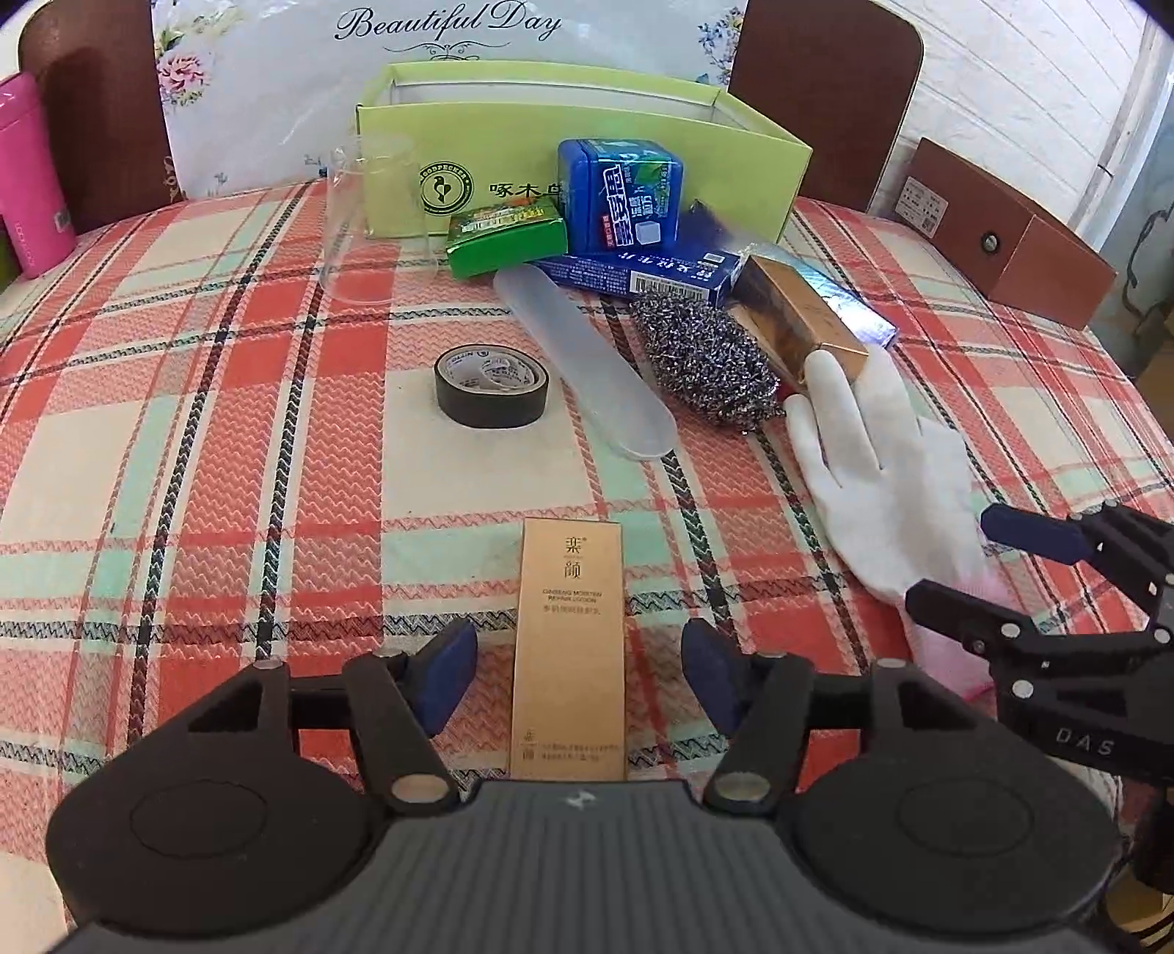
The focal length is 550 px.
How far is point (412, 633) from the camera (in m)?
0.161
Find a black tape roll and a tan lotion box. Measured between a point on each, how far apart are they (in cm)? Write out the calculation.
Black tape roll: pixel (492, 386), depth: about 20.6 cm
Tan lotion box: pixel (571, 646), depth: about 13.4 cm
Gap in the image plane: about 8.6 cm
Depth gap = 20.6 - 13.4 = 7.2 cm
Distance = sqrt(gap in the image plane^2 + depth gap^2) = sqrt(8.6^2 + 7.2^2) = 11.2 cm
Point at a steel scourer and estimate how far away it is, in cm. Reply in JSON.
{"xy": [705, 357], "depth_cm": 21.9}
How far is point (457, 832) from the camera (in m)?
0.052
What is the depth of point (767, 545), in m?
0.200
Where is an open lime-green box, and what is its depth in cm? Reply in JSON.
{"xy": [588, 133], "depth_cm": 25.6}
